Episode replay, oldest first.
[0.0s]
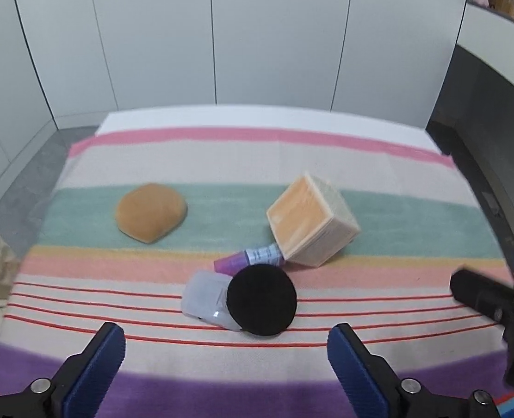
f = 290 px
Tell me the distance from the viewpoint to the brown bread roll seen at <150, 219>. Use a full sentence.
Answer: The brown bread roll seen at <150, 219> lies at roughly 24.4 centimetres from the camera.
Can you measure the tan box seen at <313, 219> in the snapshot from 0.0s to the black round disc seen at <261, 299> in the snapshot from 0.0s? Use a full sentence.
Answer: The distance of the tan box seen at <313, 219> in the snapshot from 0.0s from the black round disc seen at <261, 299> in the snapshot from 0.0s is about 6.6 centimetres.
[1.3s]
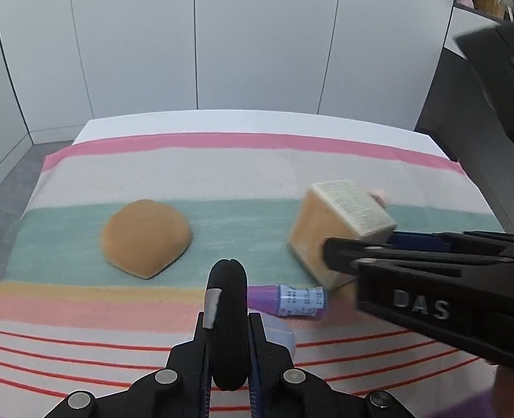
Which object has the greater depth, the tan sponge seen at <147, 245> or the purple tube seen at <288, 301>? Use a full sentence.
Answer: Checking the tan sponge seen at <147, 245> against the purple tube seen at <288, 301>, the farther from the camera turns out to be the tan sponge.
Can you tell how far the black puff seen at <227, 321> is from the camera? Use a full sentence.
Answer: The distance between the lens and the black puff seen at <227, 321> is 8.5 centimetres.
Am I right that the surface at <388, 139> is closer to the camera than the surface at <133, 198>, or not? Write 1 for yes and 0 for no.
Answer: 0
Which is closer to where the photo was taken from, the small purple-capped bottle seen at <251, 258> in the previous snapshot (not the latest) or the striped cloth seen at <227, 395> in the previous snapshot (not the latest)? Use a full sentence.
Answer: Of the small purple-capped bottle seen at <251, 258> in the previous snapshot (not the latest) and the striped cloth seen at <227, 395> in the previous snapshot (not the latest), the camera is closer to the striped cloth.
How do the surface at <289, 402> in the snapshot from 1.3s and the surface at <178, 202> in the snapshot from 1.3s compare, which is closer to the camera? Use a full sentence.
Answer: Between the surface at <289, 402> in the snapshot from 1.3s and the surface at <178, 202> in the snapshot from 1.3s, the lens is nearest to the surface at <289, 402> in the snapshot from 1.3s.
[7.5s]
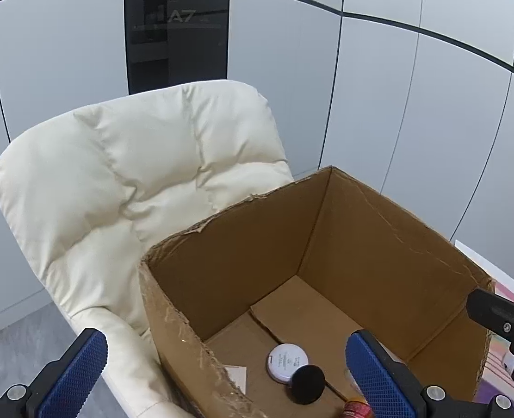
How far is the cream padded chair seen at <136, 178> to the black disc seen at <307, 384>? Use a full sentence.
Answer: The estimated distance from the black disc seen at <307, 384> to the cream padded chair seen at <136, 178> is 38.5 centimetres.
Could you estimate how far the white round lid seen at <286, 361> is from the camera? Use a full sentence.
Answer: From the viewpoint of this photo, the white round lid seen at <286, 361> is 33.8 centimetres away.
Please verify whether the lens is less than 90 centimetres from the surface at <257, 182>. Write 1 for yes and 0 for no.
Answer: 1
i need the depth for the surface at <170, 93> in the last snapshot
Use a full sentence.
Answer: In camera coordinates, the surface at <170, 93> in the last snapshot has a depth of 44.3 centimetres.
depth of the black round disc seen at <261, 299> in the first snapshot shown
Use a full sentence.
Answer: From the lens, the black round disc seen at <261, 299> in the first snapshot shown is about 18.8 centimetres away.
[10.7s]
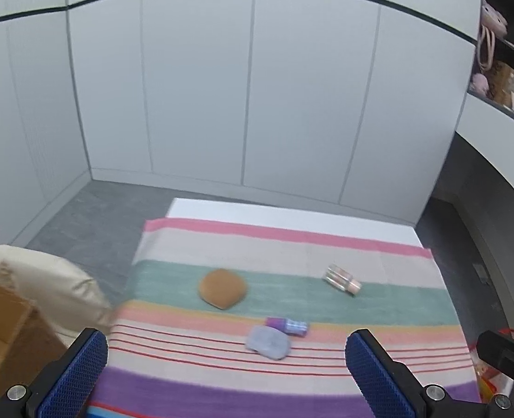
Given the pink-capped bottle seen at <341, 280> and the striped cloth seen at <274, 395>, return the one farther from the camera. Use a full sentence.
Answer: Of the pair the pink-capped bottle seen at <341, 280> and the striped cloth seen at <274, 395>, the one farther out is the pink-capped bottle.
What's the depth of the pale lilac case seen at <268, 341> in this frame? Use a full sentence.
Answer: Relative to the camera, the pale lilac case seen at <268, 341> sits at a depth of 32.6 centimetres.
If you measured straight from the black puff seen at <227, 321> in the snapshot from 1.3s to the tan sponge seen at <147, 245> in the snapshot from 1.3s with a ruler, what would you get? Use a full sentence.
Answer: The distance from the black puff seen at <227, 321> in the snapshot from 1.3s to the tan sponge seen at <147, 245> in the snapshot from 1.3s is 12.2 centimetres.
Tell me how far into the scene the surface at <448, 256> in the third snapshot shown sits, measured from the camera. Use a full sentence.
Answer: The image puts the surface at <448, 256> in the third snapshot shown at a depth of 29.4 centimetres.
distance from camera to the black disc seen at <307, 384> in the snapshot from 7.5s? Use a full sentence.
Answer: The black disc seen at <307, 384> in the snapshot from 7.5s has a depth from the camera of 31.9 centimetres.
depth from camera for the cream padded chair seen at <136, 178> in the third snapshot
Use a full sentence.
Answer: The estimated depth of the cream padded chair seen at <136, 178> in the third snapshot from the camera is 40.0 centimetres.
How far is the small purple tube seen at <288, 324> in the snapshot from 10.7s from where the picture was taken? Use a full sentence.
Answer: The distance between the lens and the small purple tube seen at <288, 324> in the snapshot from 10.7s is 34.4 centimetres.
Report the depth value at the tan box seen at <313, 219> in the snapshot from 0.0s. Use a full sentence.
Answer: From the look of it, the tan box seen at <313, 219> in the snapshot from 0.0s is 19.7 centimetres from the camera.
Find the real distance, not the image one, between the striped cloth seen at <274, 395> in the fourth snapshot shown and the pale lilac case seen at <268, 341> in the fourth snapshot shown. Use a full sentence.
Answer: The pale lilac case seen at <268, 341> in the fourth snapshot shown lies at a distance from the striped cloth seen at <274, 395> in the fourth snapshot shown of about 7.1 centimetres.
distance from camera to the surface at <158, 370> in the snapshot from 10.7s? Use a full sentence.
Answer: The surface at <158, 370> in the snapshot from 10.7s is at a depth of 28.5 centimetres.
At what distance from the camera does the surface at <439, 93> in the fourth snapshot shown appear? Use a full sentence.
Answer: Seen from the camera, the surface at <439, 93> in the fourth snapshot shown lies at a depth of 92.8 centimetres.
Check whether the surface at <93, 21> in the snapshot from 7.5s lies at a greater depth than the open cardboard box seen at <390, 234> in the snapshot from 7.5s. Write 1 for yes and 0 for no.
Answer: 1
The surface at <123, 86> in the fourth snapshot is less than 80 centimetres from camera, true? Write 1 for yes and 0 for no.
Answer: 0
